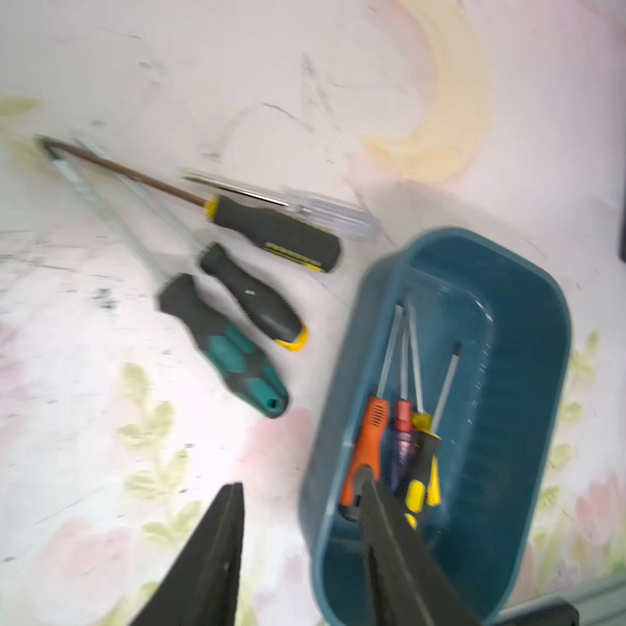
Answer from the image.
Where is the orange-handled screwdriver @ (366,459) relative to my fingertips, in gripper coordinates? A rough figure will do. 5 centimeters to the right, 12 centimeters down, 12 centimeters forward
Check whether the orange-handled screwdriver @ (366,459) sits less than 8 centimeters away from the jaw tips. No
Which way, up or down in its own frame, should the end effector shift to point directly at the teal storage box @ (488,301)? Down
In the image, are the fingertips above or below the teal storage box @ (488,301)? Below
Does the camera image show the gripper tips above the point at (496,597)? Yes
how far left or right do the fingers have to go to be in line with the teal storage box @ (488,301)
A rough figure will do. 16 centimeters to the right
